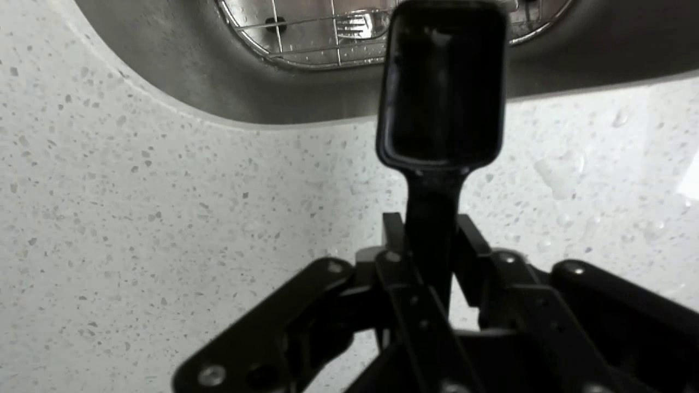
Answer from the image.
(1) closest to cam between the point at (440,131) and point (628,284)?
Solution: Should be point (628,284).
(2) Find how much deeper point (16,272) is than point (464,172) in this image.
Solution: Something like 0.070 m.
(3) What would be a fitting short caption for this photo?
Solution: Robot gripper holding a black utensil
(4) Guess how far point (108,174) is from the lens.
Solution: The depth is 0.197 m.
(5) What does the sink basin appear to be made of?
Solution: Stainless steel
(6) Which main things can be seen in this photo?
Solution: A black gripper, a black utensil, a speckled countertop, and a sink with a wire rack and a fork in it.
